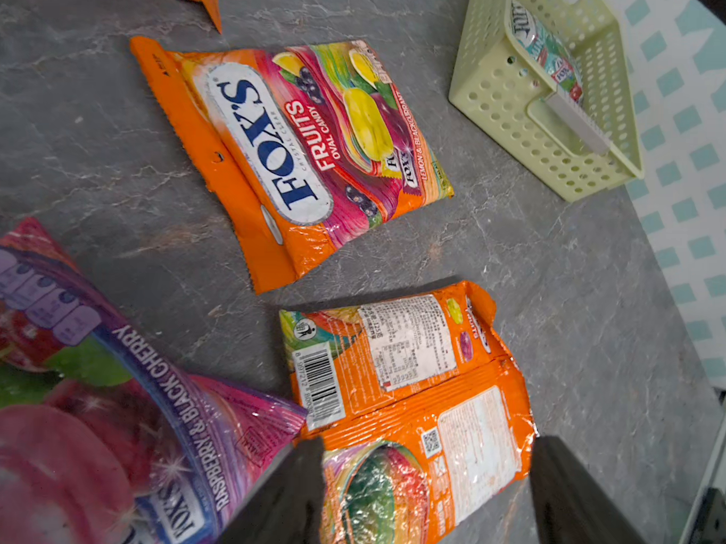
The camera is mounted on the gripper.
Of the surface at x=253, y=168 and the surface at x=725, y=523, the one with the larger depth is the surface at x=725, y=523.
The camera sees the surface at x=510, y=94 at a depth of 29 cm.
The camera depth at the surface at x=432, y=530 is 19 cm.
Of the two, the surface at x=365, y=363 and the surface at x=716, y=430, the one nearest the camera is the surface at x=365, y=363.
Looking through the camera, the surface at x=51, y=476 is about 13 cm away.
A string stretched from the surface at x=432, y=530 to the surface at x=365, y=363 would measure 9 cm.
The direct distance between the surface at x=253, y=168 and the surface at x=725, y=523 works out to 57 cm.
